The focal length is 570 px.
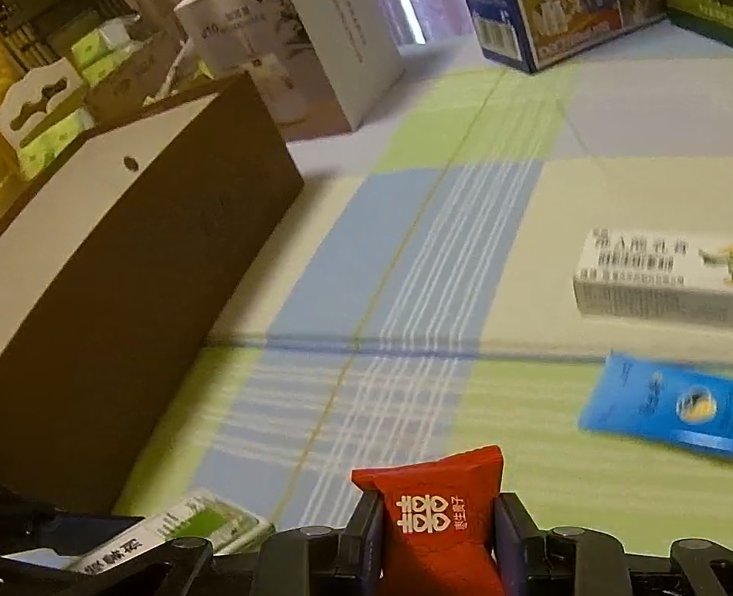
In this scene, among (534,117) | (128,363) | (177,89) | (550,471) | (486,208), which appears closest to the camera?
(550,471)

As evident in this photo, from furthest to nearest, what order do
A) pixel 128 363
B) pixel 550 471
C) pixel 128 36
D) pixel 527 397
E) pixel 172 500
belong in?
pixel 128 36 > pixel 128 363 > pixel 172 500 > pixel 527 397 > pixel 550 471

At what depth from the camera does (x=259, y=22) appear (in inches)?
18.60

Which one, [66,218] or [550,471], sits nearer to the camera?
[550,471]

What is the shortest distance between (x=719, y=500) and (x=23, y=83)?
1765mm

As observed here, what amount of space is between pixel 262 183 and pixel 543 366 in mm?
275

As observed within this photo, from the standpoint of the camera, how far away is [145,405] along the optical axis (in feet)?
1.152

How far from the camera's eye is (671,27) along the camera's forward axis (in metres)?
0.483

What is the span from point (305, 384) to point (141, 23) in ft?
4.823

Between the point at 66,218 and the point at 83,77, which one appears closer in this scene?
the point at 66,218

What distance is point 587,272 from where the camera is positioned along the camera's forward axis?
0.877 ft

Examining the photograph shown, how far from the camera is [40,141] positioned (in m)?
1.172

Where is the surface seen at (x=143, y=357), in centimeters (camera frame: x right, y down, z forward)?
(-14.4, 3.5, 35.0)

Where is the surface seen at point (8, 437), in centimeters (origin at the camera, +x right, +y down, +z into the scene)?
(-19.5, 6.7, 26.1)

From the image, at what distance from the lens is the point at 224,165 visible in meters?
0.411

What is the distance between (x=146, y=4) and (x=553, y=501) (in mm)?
2085

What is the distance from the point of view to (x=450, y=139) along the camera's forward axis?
459 millimetres

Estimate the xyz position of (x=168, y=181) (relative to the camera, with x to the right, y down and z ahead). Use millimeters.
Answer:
(-132, -79, 364)

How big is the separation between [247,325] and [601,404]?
0.790 feet

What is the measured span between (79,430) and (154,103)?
31.3 cm

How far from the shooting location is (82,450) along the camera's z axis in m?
0.305

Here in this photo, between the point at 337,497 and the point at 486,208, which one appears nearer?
the point at 337,497

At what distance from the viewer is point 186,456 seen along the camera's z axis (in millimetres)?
328
